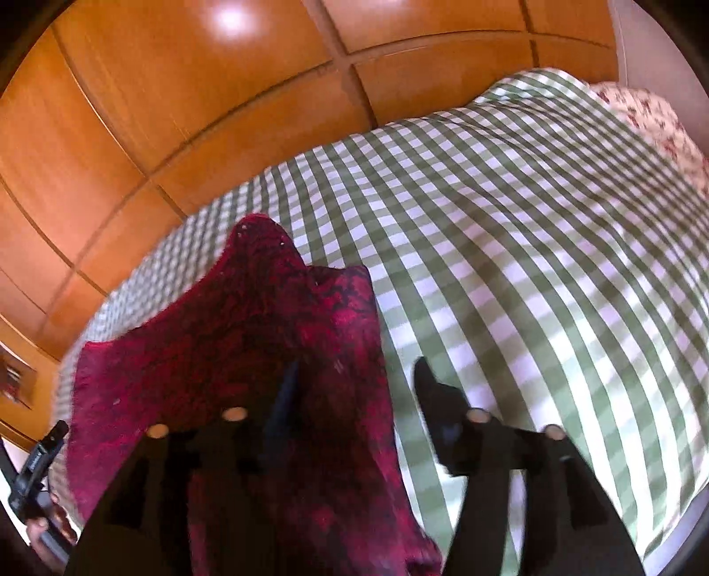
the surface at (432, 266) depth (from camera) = 21.2 cm
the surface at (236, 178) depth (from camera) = 44.0 cm
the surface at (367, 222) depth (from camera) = 26.5 cm
